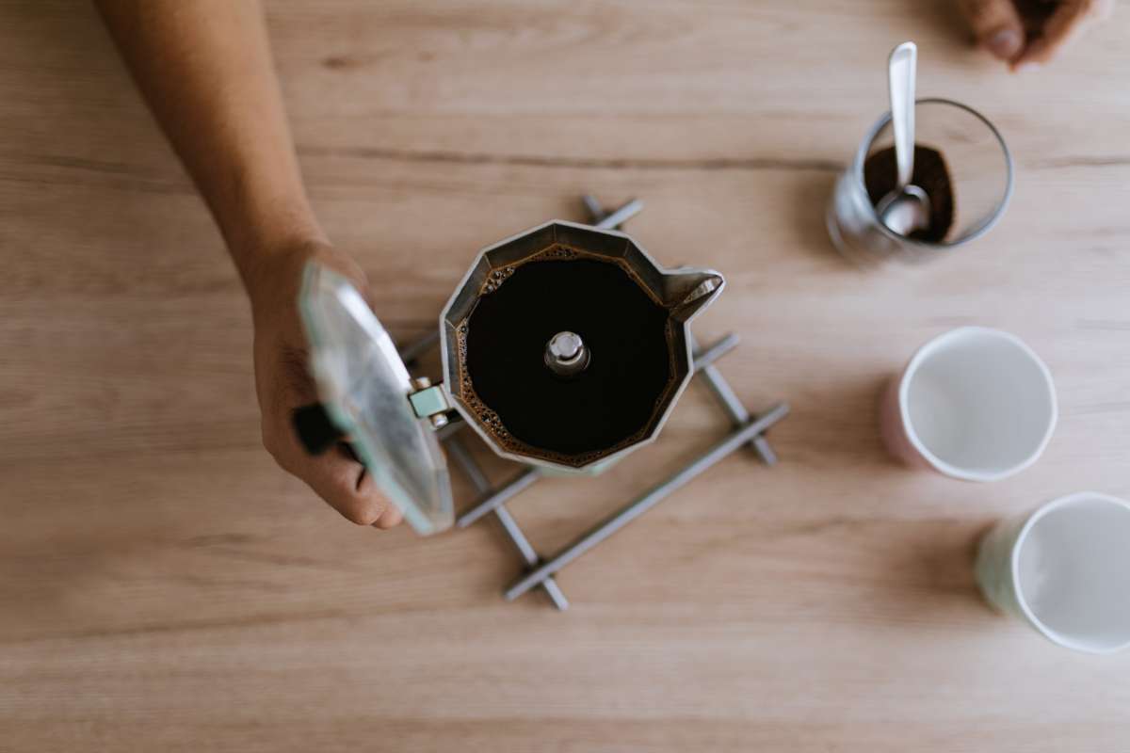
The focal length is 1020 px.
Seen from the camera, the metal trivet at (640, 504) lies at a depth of 51.0cm.
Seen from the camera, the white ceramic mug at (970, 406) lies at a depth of 51.9cm.
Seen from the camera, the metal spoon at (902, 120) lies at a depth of 49.5cm.
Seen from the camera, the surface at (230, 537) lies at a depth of 51.6cm.
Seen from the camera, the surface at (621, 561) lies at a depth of 51.7cm.
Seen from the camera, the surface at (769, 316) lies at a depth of 52.9cm.
